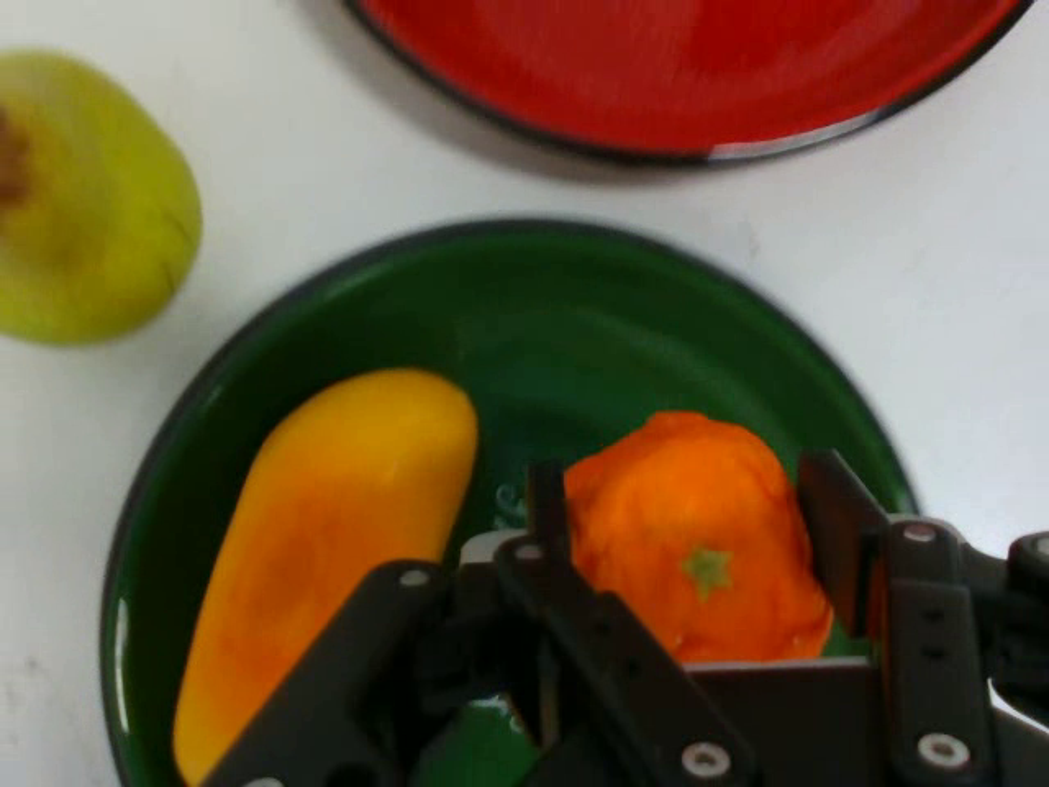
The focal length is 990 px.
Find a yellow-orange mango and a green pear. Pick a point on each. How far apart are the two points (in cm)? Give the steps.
Yellow-orange mango: at (320, 543), depth ≈ 24.6 cm
Green pear: at (92, 197), depth ≈ 23.9 cm
Offset across the image ≈ 9.9 cm
Depth offset = 24.6 - 23.9 = 0.7 cm
Straight-line distance = √(offset across the image² + depth offset²) = √(9.9² + 0.7²) = 9.9 cm
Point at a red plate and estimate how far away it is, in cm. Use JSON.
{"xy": [687, 66], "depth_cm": 29.9}
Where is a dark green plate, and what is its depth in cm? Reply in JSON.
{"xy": [658, 310], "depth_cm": 28.6}
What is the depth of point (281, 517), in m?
0.249
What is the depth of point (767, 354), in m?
0.281
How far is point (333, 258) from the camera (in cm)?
30.3
